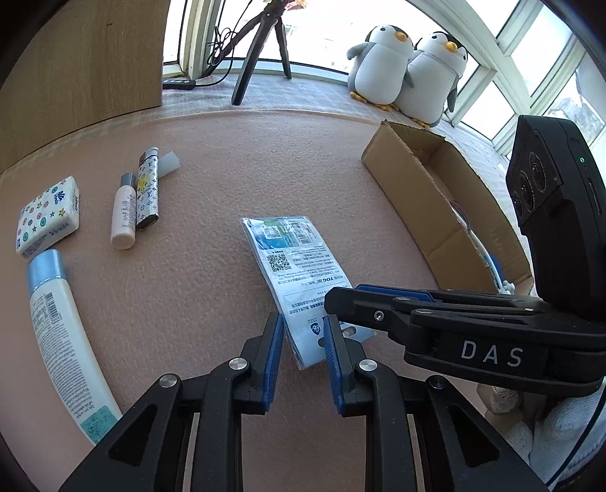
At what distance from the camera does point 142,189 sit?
0.152 meters

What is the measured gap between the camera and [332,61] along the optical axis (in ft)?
1.330

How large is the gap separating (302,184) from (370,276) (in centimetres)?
11.1

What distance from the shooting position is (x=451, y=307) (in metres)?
0.072

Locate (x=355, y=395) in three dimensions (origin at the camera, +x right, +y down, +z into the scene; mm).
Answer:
(17, 45, 66)

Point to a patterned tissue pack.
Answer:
(49,218)

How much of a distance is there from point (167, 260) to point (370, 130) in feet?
1.175

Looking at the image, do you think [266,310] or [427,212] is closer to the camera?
[266,310]

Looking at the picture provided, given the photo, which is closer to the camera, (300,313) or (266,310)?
(300,313)

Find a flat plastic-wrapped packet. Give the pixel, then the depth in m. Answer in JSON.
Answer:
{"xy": [292, 265], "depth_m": 0.148}

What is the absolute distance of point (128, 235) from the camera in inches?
5.19

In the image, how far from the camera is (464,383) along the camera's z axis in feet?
0.567

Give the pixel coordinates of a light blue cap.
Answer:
[47,271]

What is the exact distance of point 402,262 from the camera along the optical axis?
0.216m

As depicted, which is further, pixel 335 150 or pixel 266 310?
pixel 335 150

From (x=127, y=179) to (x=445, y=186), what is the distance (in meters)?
0.428

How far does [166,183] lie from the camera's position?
0.178m

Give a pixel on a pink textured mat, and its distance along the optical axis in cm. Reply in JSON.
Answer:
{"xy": [212, 159], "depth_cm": 20.7}

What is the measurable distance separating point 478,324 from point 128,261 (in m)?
0.200

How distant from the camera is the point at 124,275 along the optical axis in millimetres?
132

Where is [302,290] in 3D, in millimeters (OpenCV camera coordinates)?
(-2, 19, 138)

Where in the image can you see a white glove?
(530,428)

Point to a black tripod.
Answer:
[259, 44]
